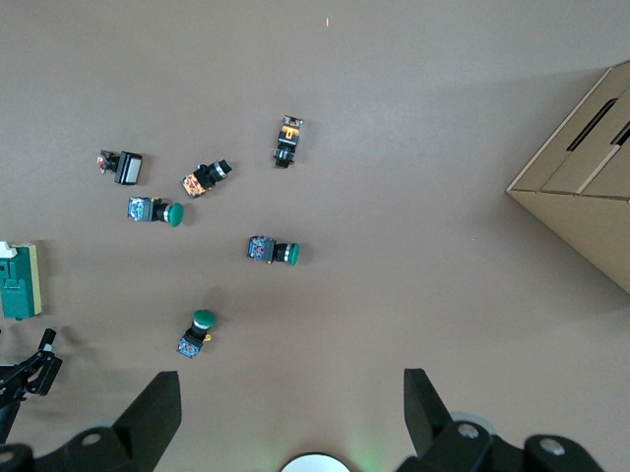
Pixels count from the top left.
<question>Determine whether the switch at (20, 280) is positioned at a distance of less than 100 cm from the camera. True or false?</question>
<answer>True</answer>
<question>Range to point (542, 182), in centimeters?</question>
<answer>53.3 cm</answer>
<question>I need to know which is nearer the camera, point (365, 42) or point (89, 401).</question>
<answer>Point (365, 42)</answer>
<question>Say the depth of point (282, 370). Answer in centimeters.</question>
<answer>67.3 cm</answer>
